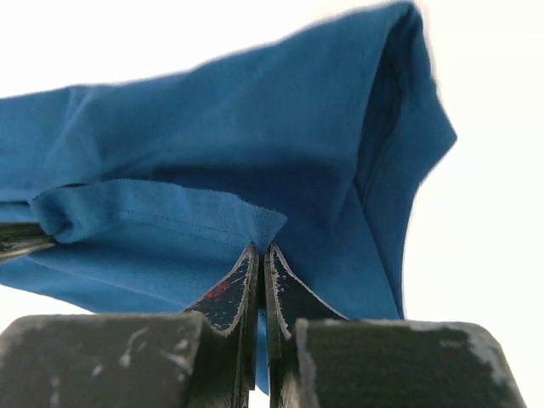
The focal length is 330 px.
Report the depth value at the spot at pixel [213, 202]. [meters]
From the lens, the spot at pixel [213, 202] is about 0.154 meters away.

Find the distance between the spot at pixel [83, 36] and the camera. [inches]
The estimated depth of the spot at pixel [83, 36] from the camera is 9.4 inches.

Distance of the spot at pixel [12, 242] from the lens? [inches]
The range from the camera to the spot at pixel [12, 242] is 6.6 inches.

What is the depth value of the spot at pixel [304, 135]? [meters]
The spot at pixel [304, 135] has a depth from the camera of 0.168 meters.

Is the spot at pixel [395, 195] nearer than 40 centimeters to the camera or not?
Yes

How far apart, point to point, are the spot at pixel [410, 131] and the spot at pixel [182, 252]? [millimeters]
Going straight from the spot at pixel [410, 131] to the spot at pixel [182, 252] covers 129 millimeters.

